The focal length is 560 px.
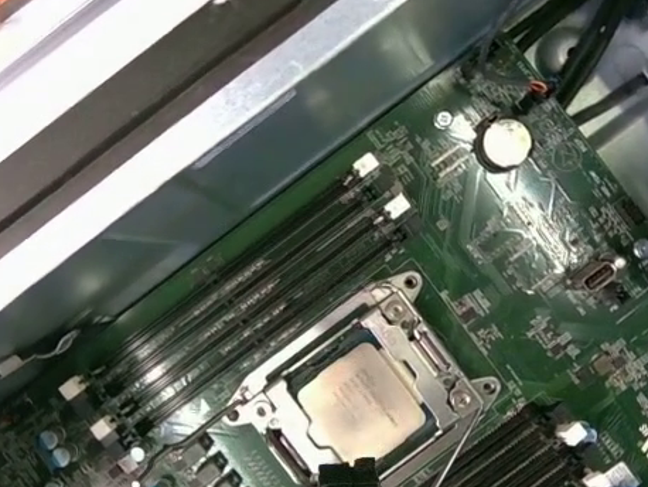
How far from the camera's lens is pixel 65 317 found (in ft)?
0.631

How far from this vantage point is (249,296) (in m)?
0.236

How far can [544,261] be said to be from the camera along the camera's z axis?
9.37 inches

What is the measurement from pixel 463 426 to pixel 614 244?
0.100 meters

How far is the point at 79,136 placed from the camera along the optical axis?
0.088m

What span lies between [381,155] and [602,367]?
12.9 centimetres

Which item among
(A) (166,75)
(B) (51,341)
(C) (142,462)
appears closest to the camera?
(A) (166,75)

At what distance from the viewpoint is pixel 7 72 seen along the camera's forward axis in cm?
26.3

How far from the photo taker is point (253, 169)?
0.175 meters

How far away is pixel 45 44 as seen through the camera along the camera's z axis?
0.864ft

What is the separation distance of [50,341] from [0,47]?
147mm

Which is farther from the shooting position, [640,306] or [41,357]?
[640,306]

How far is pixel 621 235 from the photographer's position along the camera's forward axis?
0.783 ft

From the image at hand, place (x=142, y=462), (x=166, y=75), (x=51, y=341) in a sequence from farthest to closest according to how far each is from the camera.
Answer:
(x=142, y=462), (x=51, y=341), (x=166, y=75)

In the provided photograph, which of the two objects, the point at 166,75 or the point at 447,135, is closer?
the point at 166,75

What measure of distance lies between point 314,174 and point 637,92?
0.495ft

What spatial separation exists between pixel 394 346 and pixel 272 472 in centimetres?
7.5

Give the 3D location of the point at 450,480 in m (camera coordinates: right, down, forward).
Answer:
(0.053, 0.100, 0.232)

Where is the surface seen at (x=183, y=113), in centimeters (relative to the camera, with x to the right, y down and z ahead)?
(-2.2, -2.0, 8.9)

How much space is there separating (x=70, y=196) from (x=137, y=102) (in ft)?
0.060

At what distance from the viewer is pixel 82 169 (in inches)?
3.51

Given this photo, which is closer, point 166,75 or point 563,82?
point 166,75

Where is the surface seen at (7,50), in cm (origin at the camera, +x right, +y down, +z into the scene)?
(-14.8, -9.0, 26.3)
